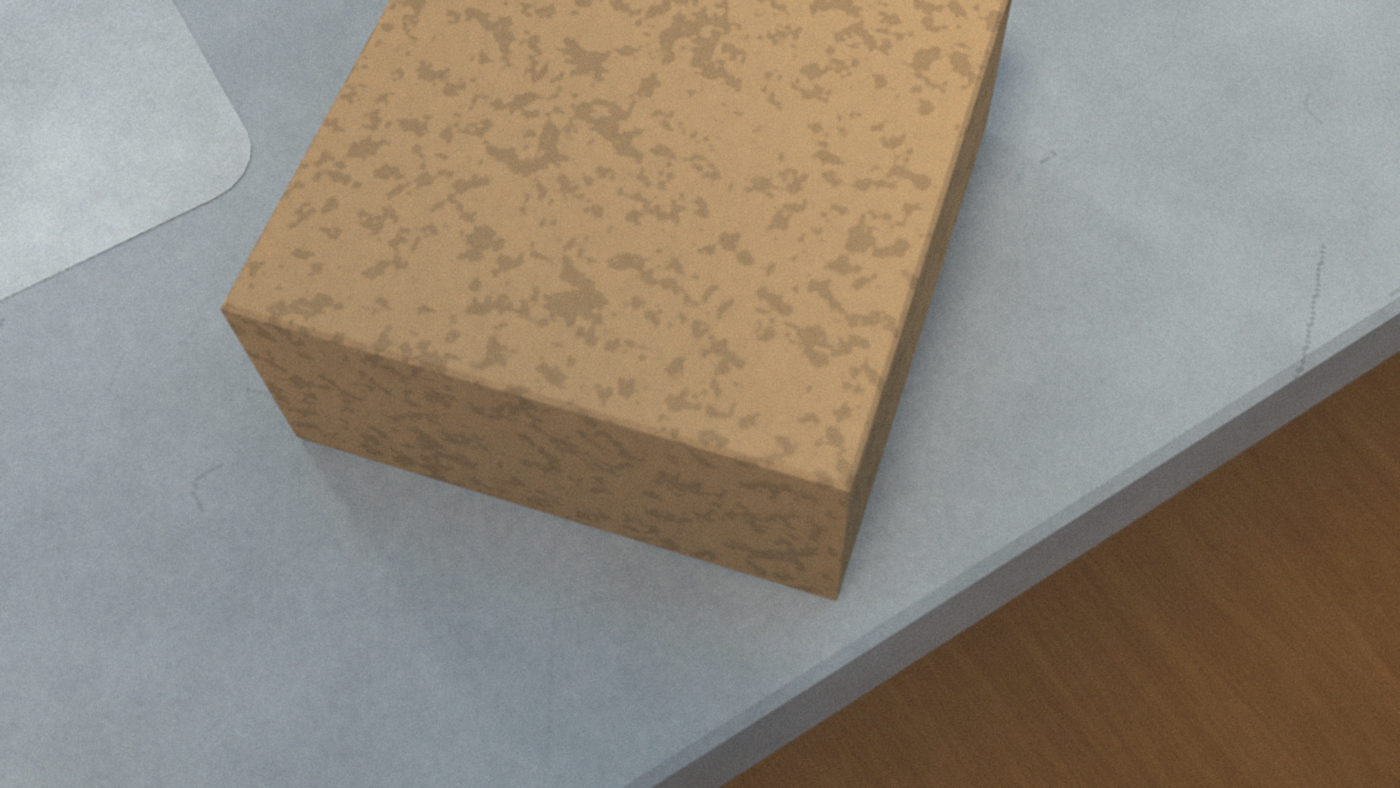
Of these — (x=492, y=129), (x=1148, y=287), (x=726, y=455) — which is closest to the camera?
(x=726, y=455)

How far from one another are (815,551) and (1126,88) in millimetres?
120

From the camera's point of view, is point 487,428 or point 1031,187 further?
point 1031,187

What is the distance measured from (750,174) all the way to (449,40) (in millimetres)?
55

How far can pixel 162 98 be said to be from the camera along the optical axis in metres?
0.304

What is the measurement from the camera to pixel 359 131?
24.3 centimetres

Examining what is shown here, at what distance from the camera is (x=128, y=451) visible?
26.9 centimetres

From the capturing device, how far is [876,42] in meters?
0.248

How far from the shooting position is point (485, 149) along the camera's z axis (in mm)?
241

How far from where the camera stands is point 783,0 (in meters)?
0.252

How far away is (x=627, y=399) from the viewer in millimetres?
220

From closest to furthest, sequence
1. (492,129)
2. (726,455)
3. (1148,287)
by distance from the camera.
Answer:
(726,455) → (492,129) → (1148,287)

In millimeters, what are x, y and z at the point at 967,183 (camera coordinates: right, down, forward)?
(49, -38, 285)

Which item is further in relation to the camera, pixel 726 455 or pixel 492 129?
pixel 492 129

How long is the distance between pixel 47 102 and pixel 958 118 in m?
0.178

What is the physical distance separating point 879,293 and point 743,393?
2.5 cm

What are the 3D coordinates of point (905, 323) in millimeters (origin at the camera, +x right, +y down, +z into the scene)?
(30, -10, 228)

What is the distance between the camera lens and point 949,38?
248mm

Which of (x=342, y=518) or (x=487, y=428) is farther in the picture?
(x=342, y=518)

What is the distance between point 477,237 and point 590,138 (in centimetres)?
2.4

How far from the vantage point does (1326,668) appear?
0.860 metres

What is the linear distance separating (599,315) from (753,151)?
0.036m

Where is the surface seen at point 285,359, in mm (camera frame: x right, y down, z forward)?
(-63, -5, 239)
